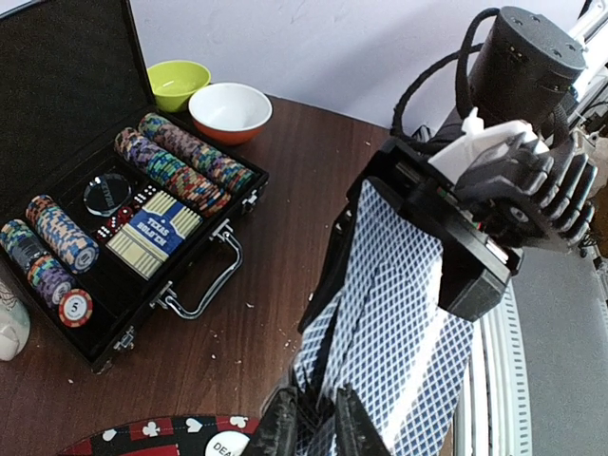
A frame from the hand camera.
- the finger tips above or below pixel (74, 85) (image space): below
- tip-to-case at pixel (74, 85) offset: left by 29.3 cm, up by 13.4 cm and forward by 26.4 cm
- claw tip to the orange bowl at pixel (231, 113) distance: 44.3 cm
